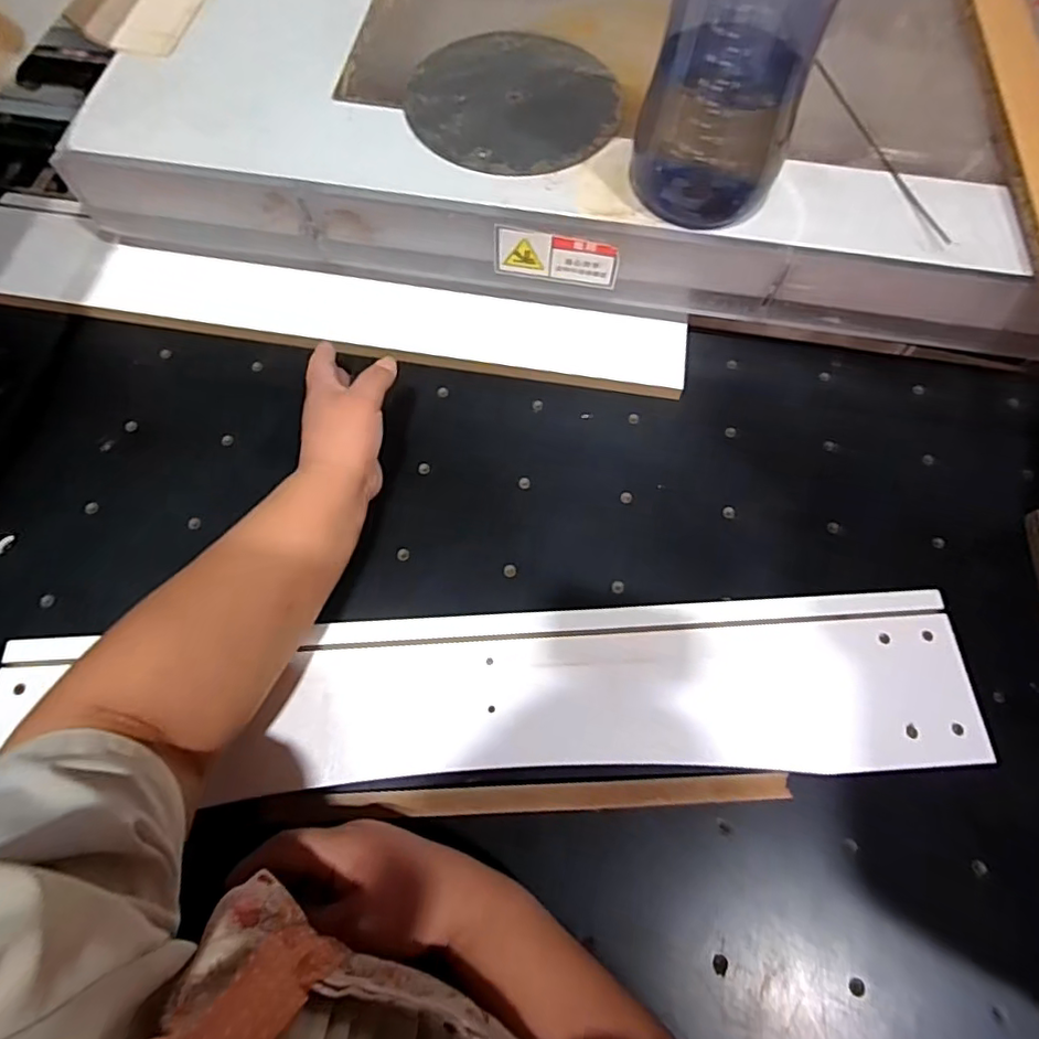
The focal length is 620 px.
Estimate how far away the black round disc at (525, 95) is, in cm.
52.6
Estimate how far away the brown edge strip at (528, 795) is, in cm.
41.2
